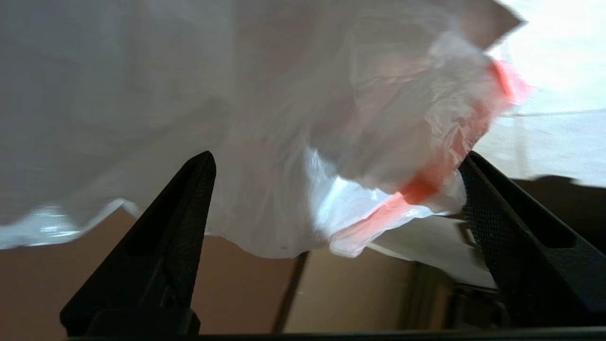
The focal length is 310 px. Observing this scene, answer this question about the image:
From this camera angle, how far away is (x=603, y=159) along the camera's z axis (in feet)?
0.890

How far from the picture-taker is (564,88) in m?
0.234

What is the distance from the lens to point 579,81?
0.225 m

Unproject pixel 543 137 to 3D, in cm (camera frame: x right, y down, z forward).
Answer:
(22.2, -3.6, 27.9)

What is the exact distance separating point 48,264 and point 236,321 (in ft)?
0.781

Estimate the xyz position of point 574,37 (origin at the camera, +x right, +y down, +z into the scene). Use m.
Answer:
(0.177, -0.090, 0.198)

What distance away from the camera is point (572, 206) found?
1.110 ft

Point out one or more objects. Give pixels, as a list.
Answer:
- red edge strip [421,188]

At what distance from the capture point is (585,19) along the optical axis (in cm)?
18.6

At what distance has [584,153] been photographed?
0.274m

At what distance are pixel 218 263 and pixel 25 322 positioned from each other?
0.628 feet

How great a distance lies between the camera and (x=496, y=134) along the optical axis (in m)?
0.309

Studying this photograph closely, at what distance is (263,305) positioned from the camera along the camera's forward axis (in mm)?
466
